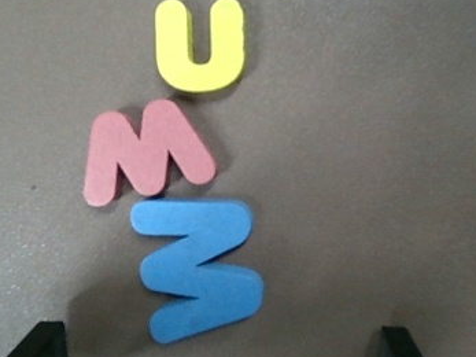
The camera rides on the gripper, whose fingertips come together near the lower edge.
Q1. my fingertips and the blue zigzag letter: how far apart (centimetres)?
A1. 3.5 centimeters

